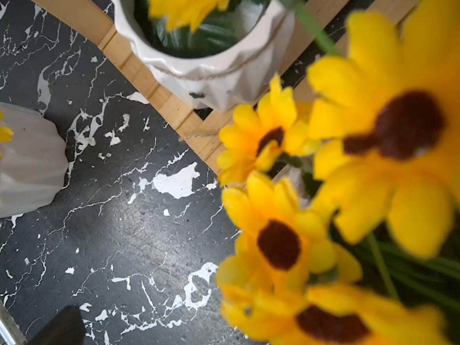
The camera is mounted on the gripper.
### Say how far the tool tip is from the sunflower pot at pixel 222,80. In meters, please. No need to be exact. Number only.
0.09

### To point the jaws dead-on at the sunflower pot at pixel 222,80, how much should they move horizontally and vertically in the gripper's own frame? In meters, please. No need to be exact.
right 0.01 and up 0.07

